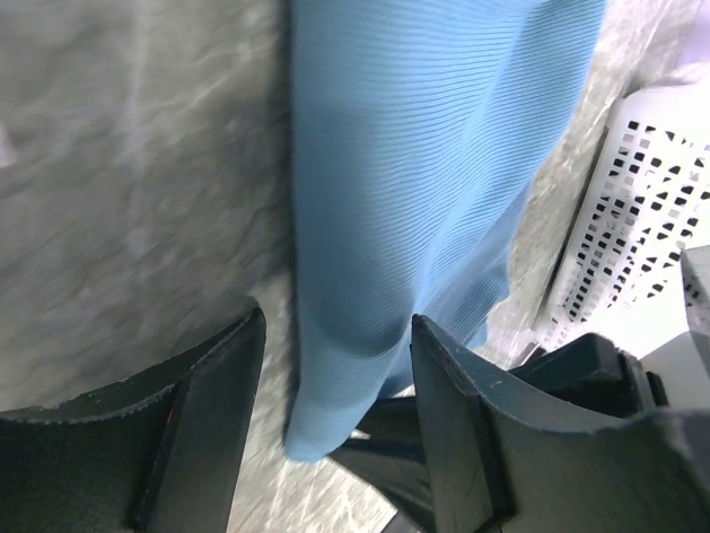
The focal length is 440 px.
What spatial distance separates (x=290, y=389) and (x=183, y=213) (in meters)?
0.10

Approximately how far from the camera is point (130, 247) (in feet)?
0.35

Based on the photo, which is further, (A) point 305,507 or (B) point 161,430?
(A) point 305,507

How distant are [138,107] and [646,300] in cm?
42.5

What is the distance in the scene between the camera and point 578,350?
172mm

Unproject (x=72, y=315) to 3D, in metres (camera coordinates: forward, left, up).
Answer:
(0.103, 0.066, -0.012)

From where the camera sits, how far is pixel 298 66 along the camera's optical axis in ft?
0.36

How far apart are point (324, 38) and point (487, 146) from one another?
8.8cm

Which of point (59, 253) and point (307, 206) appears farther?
point (307, 206)

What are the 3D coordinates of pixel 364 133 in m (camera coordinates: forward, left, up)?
(0.112, -0.002, 0.034)

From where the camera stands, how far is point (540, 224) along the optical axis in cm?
35.3

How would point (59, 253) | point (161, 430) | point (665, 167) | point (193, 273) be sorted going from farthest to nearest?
point (665, 167), point (193, 273), point (59, 253), point (161, 430)

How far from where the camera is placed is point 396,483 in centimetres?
18.5

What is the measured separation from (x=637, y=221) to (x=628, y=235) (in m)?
0.01

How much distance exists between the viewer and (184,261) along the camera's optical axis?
0.12m

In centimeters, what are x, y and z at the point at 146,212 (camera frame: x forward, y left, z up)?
(10.5, 5.0, 1.3)

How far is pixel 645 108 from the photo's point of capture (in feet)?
1.13

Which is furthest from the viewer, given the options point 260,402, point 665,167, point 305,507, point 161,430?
point 665,167

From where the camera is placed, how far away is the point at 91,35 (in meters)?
0.08

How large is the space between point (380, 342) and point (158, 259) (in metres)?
0.08

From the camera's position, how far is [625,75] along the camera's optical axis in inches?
13.79

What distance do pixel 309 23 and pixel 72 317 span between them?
3.49 inches

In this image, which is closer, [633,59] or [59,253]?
[59,253]
